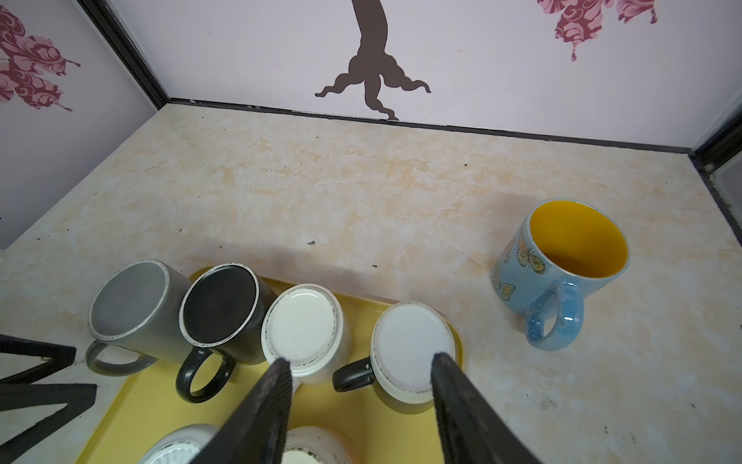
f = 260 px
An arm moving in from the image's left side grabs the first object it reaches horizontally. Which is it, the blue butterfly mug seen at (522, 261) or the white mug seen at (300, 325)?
the white mug
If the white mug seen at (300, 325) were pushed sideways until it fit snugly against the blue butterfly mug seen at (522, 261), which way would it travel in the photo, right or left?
right
